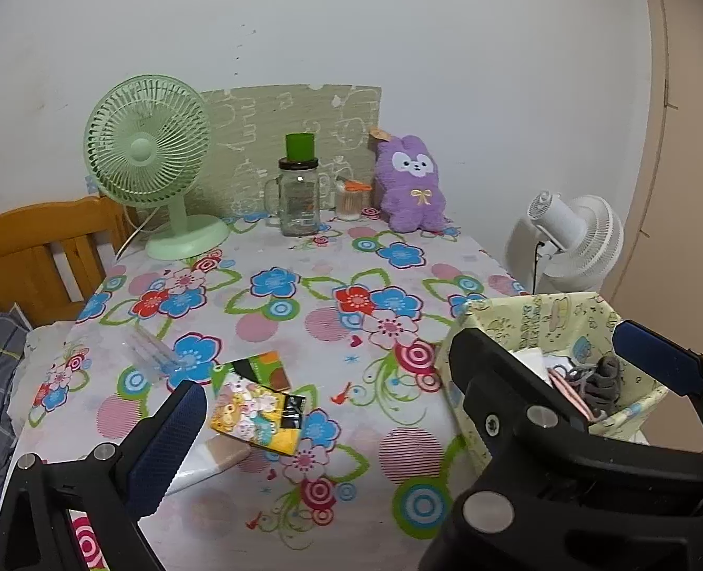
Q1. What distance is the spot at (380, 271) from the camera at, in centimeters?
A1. 49.7 centimeters

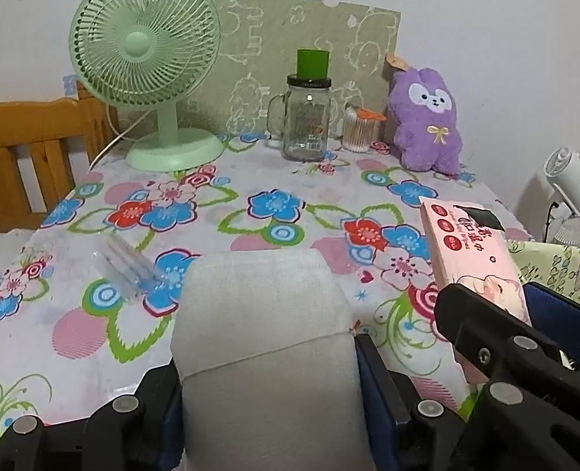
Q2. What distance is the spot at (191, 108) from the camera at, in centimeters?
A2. 65.1 centimeters

